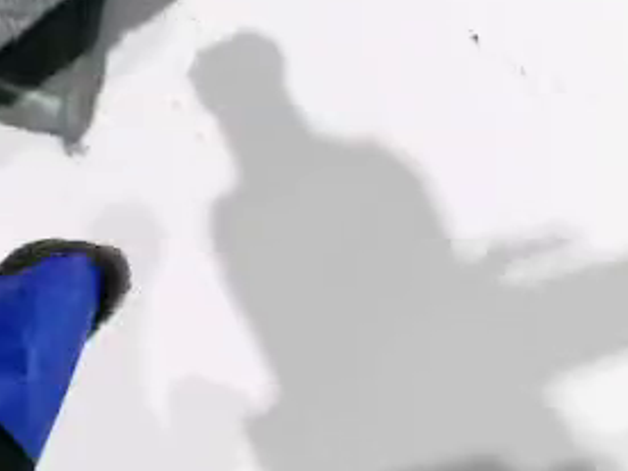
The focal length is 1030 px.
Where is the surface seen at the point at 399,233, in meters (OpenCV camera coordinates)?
(0.017, -0.001, 0.207)

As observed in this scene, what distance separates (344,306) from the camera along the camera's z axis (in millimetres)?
216

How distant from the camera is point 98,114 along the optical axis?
21.9cm

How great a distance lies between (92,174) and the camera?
0.736 feet

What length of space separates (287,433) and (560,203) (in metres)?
0.080

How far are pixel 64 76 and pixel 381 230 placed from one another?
2.98 inches

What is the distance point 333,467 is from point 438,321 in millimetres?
45

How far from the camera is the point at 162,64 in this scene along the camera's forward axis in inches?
8.27

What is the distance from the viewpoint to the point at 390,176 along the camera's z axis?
20.3 cm

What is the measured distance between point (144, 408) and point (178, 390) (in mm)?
11

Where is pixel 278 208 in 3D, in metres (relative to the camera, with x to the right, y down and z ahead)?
(-0.007, -0.006, 0.213)

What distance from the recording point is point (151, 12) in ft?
0.679

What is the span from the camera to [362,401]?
0.223m

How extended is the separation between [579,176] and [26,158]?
0.388ft

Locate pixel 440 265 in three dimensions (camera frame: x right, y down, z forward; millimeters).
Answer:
(24, 6, 206)

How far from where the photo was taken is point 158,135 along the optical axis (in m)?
0.216

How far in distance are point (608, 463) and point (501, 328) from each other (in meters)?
0.032

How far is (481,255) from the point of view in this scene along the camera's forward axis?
0.666 ft
